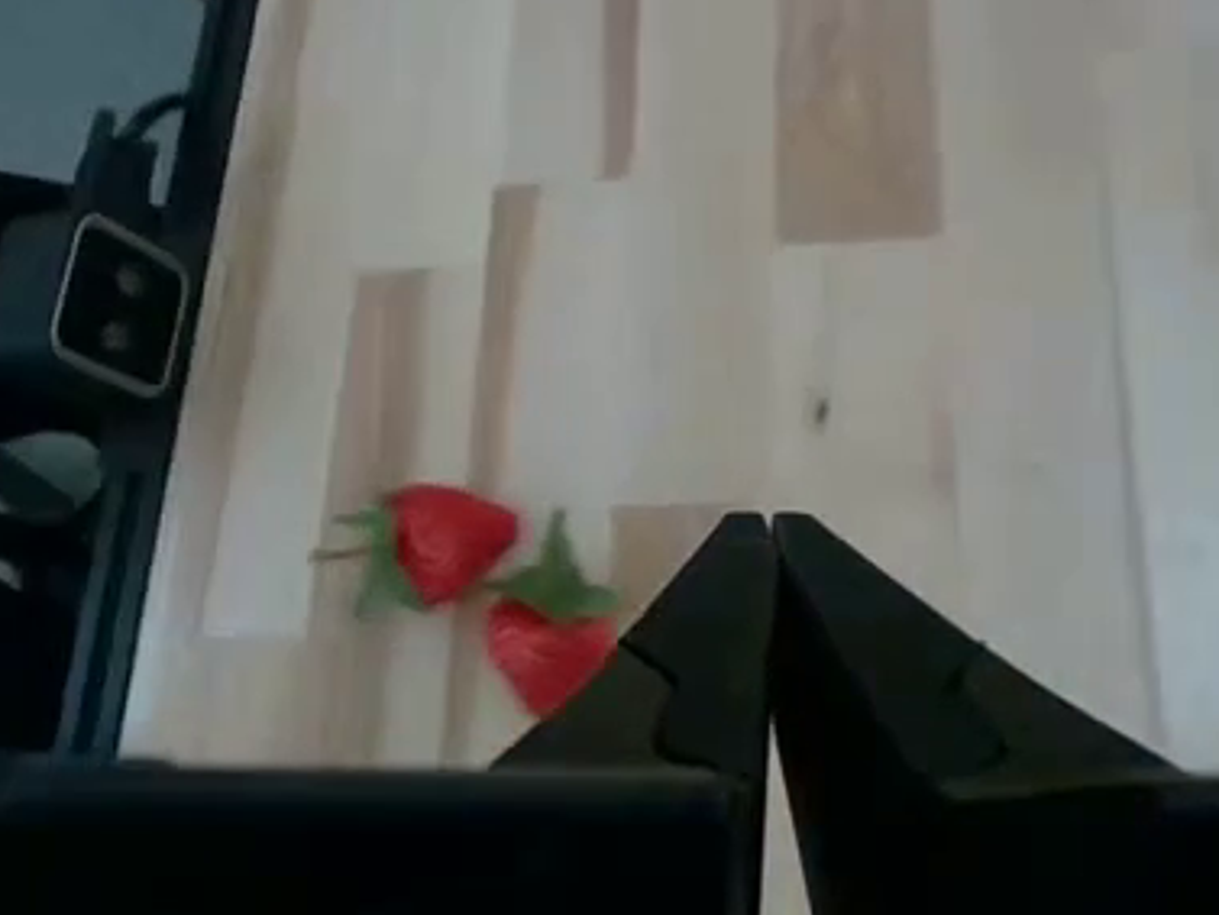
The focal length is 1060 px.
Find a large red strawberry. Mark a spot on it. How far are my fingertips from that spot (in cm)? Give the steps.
Where the fingertips would meet: pixel (772, 558), depth ≈ 10.9 cm
Large red strawberry: pixel (444, 531), depth ≈ 26.6 cm
Ahead = object depth - fingertip depth = 26.6 - 10.9 = 15.7 cm
Right of the fingertips ≈ -6.7 cm
Down from the fingertips ≈ 2.0 cm
Total distance = √(ahead² + right² + down²) = √(15.7² + (-6.7)² + 2.0²) = 17.2 cm
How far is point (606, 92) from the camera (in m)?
0.33
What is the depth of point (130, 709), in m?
0.30
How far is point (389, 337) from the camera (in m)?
0.32
